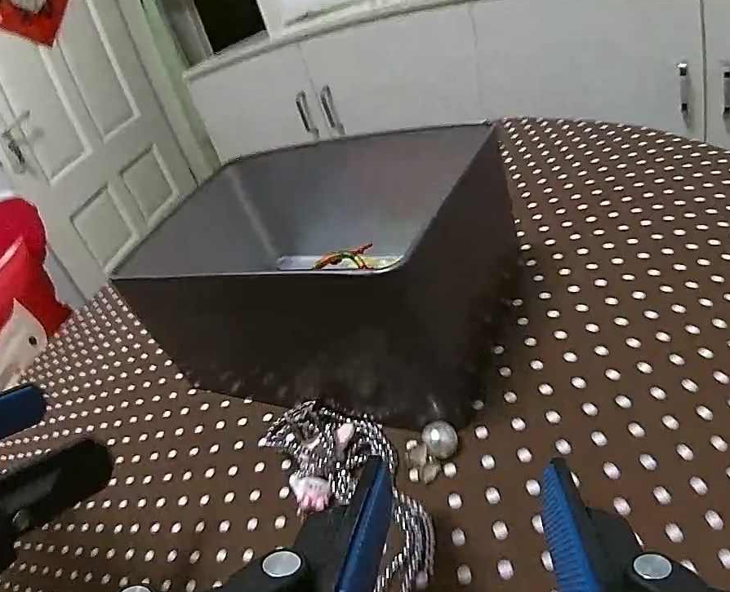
Can you tell if the pearl earring seen at (442, 439) is more than 300 mm away from the camera? True or false?

false

Can you tell if the spot at (596, 25) is more than 300 mm away from the camera? True or false?

true

Can you tell if the spot at (199, 60) is more than 4000 mm away from the camera? True or false?

false

Can you tell if the spot at (85, 95) is more than 3000 mm away from the camera? True or false?

false

Can you tell if the spot at (357, 185) is more than 500 mm away from the camera? True or false?

false

Can you tell if the spot at (220, 284) is more than 100 mm away from the camera? True or false?

true

